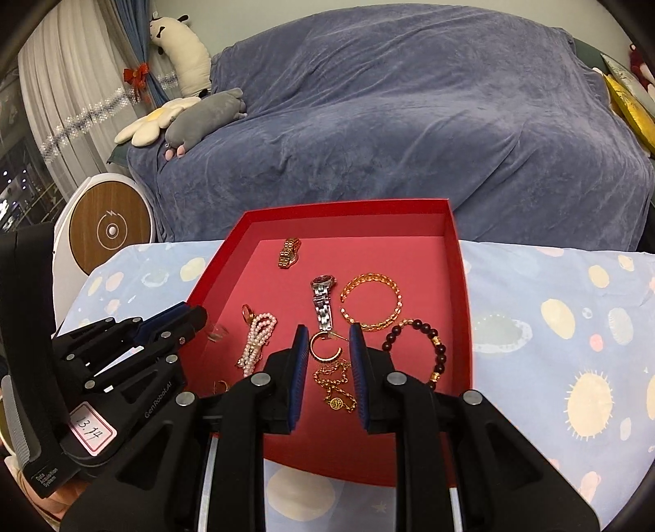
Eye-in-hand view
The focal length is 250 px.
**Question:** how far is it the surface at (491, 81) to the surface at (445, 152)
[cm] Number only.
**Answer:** 51.9

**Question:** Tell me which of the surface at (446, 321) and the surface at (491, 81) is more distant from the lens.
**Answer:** surface at (491, 81)

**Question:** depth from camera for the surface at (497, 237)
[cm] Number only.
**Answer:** 58.8

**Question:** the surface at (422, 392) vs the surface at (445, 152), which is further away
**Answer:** surface at (445, 152)

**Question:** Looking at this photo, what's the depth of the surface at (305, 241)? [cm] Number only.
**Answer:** 30.3

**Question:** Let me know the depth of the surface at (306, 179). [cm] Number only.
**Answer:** 72.2

